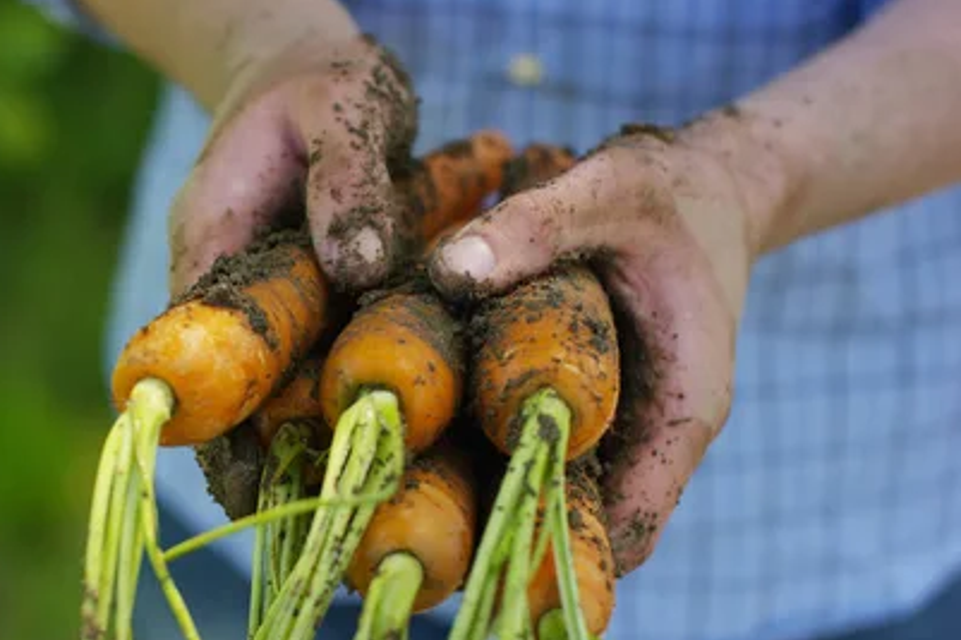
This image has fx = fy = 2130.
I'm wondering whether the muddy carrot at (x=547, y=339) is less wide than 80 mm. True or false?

true

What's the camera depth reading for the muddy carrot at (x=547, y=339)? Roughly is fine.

572 mm

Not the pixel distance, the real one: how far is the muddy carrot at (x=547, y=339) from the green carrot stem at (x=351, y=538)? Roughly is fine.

77 mm

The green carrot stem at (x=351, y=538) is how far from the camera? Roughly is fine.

554 mm

